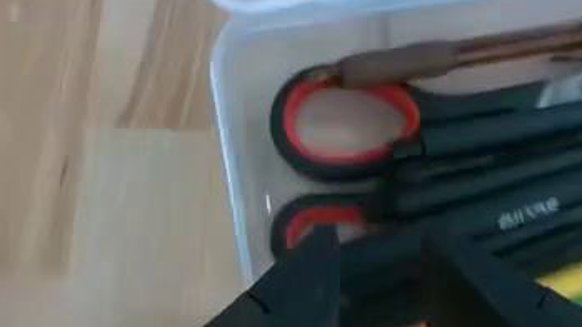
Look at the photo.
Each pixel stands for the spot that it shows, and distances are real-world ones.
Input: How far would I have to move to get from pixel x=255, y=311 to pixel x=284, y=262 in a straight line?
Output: 0.017 meters
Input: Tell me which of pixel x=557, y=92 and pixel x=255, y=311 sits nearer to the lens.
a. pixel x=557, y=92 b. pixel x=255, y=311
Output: b. pixel x=255, y=311
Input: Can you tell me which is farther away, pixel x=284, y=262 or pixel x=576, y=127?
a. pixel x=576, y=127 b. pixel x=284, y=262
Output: a. pixel x=576, y=127
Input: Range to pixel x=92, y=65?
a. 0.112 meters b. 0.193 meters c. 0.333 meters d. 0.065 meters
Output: b. 0.193 meters
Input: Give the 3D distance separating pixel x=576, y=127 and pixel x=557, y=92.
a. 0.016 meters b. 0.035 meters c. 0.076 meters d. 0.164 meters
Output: a. 0.016 meters
